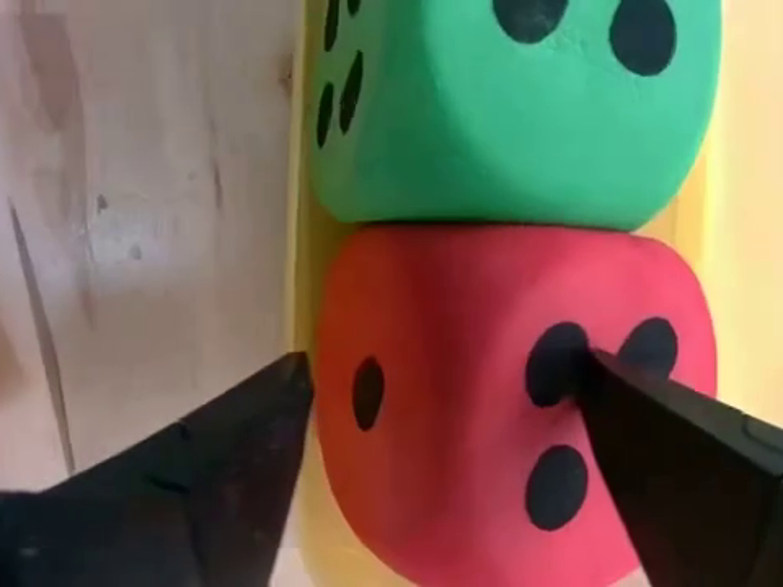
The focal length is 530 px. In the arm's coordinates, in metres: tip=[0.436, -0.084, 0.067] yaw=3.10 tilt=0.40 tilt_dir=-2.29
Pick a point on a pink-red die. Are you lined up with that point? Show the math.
Pink-red die: pixel (514, 406)
Where the gripper would land: (455, 382)
Error right in the picture ≈ 0.005 m
Error up in the picture ≈ -0.001 m
Picture right, in the arm's axes = (cos(yaw), sin(yaw)) = (cos(3.10), sin(3.10)) = (-0.999, 0.042)
Picture up, in the arm's axes = (-sin(yaw), cos(yaw)) = (-0.042, -0.999)
Move = error right × picture right + error up × picture up = 0.005 × (-0.999, 0.042) + (-0.001) × (-0.042, -0.999) = (-0.005, 0.001) m
Target = tip + move = (0.436, -0.084) + (-0.005, 0.001) = (0.431, -0.083) m
Distance to move = √((-0.005)² + 0.001²) = 0.005 m
Lined up (within 0.02 m)? 0.005 < 0.02, so yes
